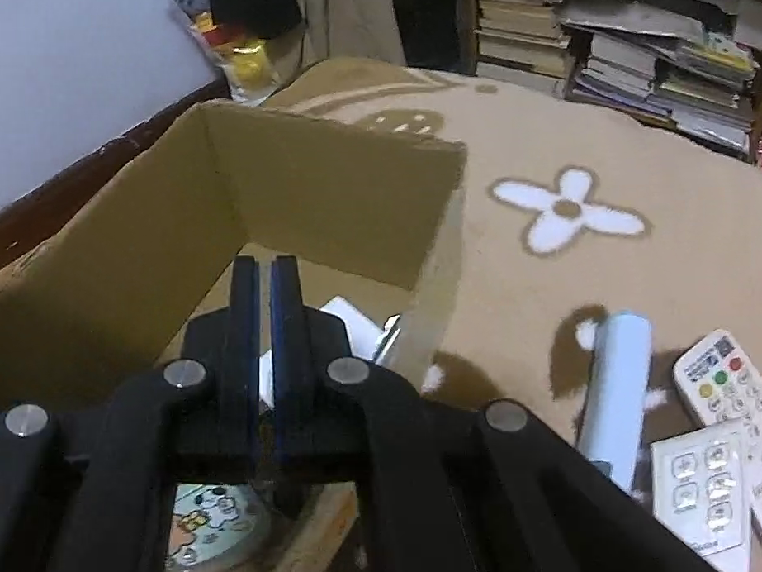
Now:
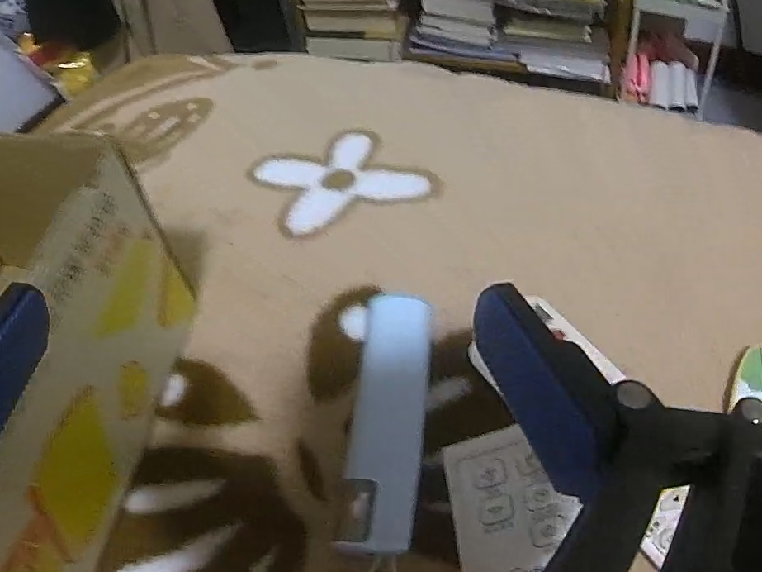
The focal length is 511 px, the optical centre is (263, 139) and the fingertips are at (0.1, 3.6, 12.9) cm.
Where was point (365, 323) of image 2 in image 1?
[596, 336]
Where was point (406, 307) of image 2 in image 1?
[638, 326]
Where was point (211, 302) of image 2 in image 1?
[466, 303]
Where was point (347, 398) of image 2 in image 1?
[578, 398]
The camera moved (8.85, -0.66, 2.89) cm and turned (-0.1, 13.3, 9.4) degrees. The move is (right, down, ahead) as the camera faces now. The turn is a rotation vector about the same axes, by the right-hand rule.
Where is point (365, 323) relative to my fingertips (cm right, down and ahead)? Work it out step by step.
Match in image 1: (596, 336)
Lens distortion: too large to triangulate
Estimated depth ≈ 21.8 cm
Right of the camera ≈ 4.6 cm
Down from the camera ≈ 8.3 cm
Offset = (right, down, depth) - fingertips = (4.6, 8.3, 21.8) - (0.1, 3.6, 12.9) = (4.5, 4.7, 8.9) cm
Between the fingers? no
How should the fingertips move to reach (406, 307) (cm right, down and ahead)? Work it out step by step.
Match in image 1: (638, 326)
Lens distortion: too large to triangulate
Estimated depth ≈ 19.6 cm
Right of the camera ≈ 5.9 cm
Down from the camera ≈ 6.9 cm
Offset = (right, down, depth) - fingertips = (5.9, 6.9, 19.6) - (0.1, 3.6, 12.9) = (5.8, 3.3, 6.7) cm
Between the fingers? no
